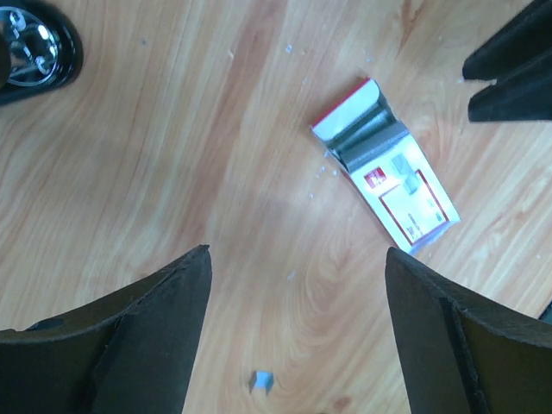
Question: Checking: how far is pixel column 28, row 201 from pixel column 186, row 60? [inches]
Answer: 4.1 in

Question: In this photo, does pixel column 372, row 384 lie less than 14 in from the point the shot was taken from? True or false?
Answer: True

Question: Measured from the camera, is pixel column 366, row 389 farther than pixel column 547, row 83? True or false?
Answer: True

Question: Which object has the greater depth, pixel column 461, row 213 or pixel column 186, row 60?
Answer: Pixel column 461, row 213

